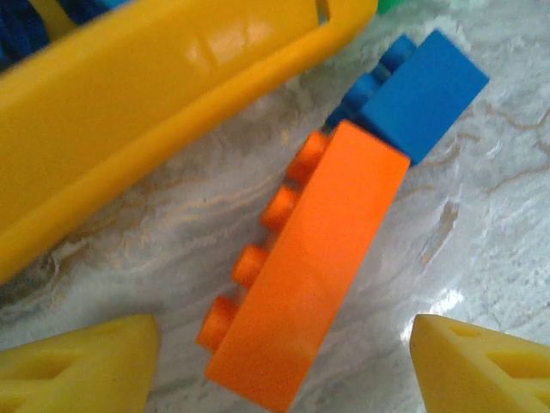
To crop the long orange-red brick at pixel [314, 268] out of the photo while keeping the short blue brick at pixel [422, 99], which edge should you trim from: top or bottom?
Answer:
bottom
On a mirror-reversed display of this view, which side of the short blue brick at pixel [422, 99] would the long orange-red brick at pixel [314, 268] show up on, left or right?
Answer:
right
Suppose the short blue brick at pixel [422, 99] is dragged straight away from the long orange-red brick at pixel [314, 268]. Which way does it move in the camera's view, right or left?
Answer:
right
